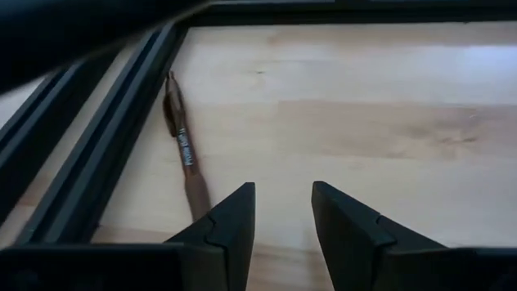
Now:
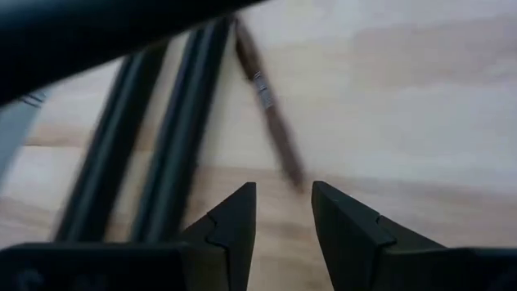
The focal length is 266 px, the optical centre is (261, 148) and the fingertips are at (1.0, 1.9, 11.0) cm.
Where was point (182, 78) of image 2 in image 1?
[98, 121]
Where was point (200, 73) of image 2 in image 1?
[121, 118]
